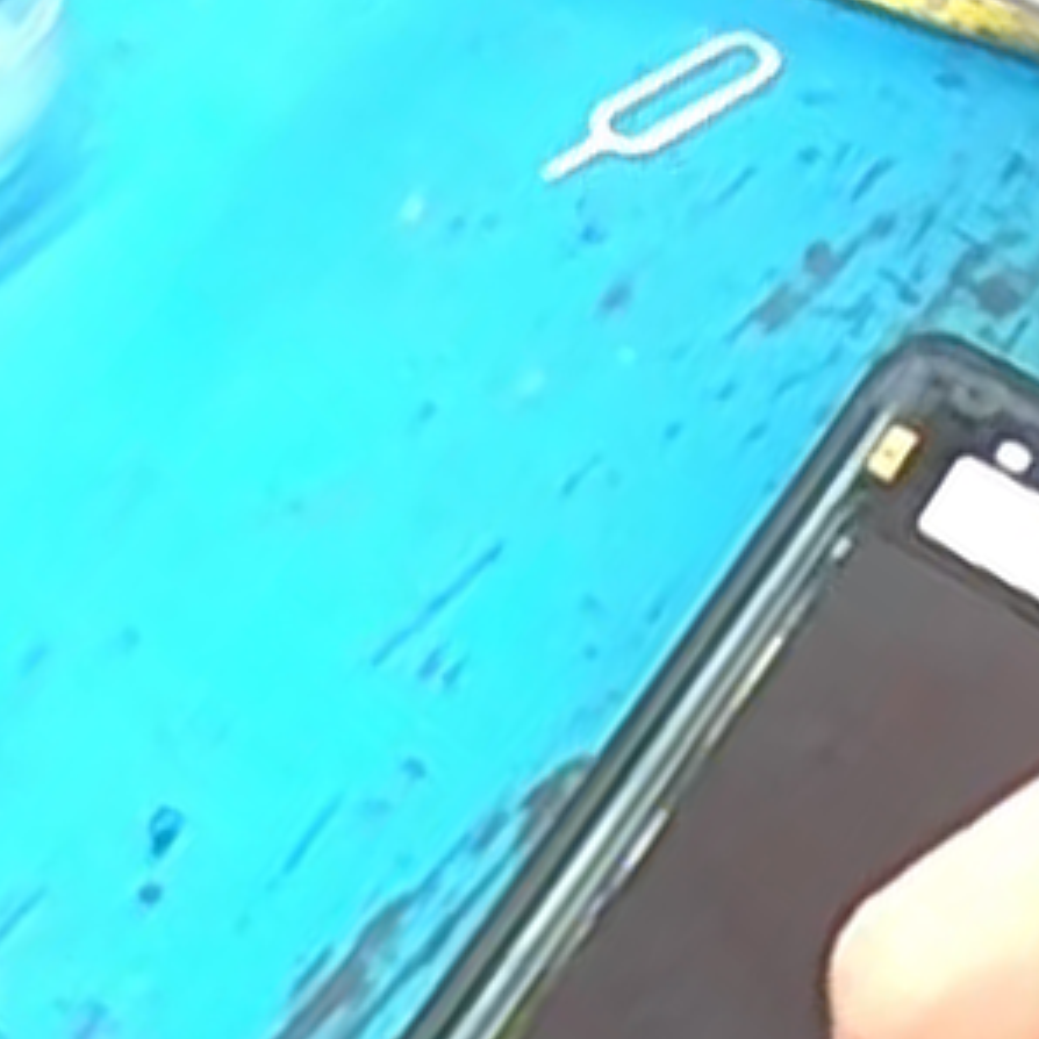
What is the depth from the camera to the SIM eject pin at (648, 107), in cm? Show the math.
Edges: (542, 179), (773, 43)
Physical size parallel to the image plane ≈ 2.9 cm
Apparent size = √((773 − 542)² + (179 − 43)²) = 268 px
Focal length ≈ 2580 px
Depth = focal length × physical size ÷ apparent size = 2580 × 2.9 ÷ 268 = 27.9 cm
